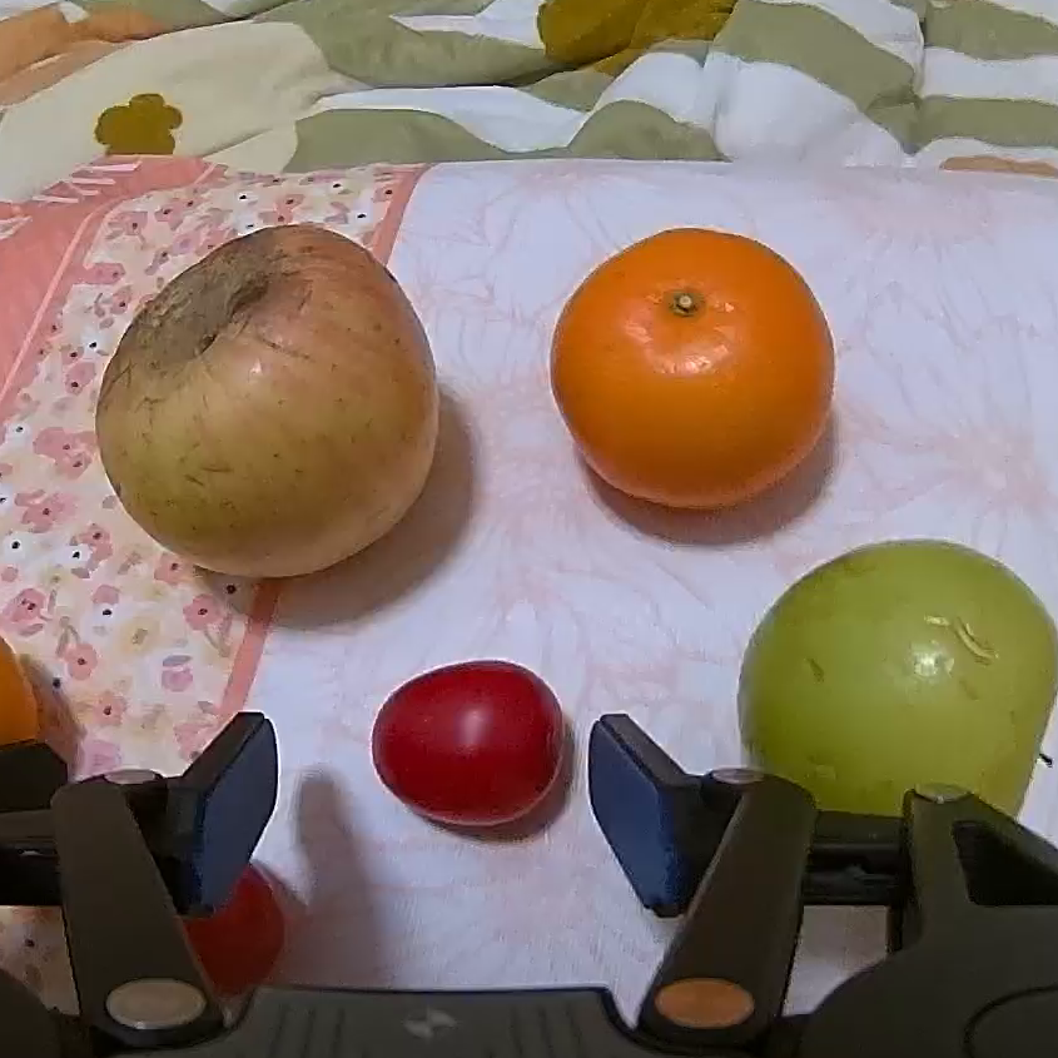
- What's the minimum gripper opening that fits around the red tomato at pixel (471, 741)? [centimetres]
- 3.5 cm.
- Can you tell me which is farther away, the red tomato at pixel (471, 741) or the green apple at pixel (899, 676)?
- The red tomato.
